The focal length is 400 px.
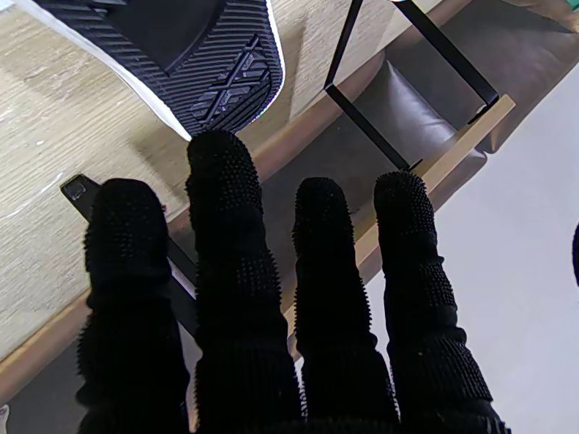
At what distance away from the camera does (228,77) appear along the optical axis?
172 millimetres

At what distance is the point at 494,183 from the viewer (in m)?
0.534

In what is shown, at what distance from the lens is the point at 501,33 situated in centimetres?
57.3

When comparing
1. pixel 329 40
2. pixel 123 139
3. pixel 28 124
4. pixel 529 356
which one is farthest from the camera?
pixel 529 356

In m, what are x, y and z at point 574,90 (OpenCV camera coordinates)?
(0.431, -0.191, 0.562)

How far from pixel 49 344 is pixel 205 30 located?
454mm

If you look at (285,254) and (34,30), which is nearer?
(34,30)

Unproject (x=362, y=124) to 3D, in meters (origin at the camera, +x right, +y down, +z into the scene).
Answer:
(0.093, -0.116, 0.494)

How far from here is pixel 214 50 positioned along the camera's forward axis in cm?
14.8

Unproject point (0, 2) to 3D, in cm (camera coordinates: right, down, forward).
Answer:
(-9.8, -7.3, 14.0)

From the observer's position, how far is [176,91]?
15.2 cm

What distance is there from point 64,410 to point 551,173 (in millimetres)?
676

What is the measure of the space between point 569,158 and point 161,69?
608mm

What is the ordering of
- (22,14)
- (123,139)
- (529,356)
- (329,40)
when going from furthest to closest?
(529,356), (329,40), (123,139), (22,14)

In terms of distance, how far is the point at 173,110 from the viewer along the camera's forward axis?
6.32 inches

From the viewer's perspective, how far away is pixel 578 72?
0.567m

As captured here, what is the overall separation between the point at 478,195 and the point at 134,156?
0.438 metres

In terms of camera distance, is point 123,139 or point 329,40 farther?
point 329,40

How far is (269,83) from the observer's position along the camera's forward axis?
7.89 inches

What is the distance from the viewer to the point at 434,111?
54.4 cm

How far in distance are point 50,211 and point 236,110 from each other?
0.532 feet

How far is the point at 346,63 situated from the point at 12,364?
50.6 cm

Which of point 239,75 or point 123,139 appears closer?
point 239,75
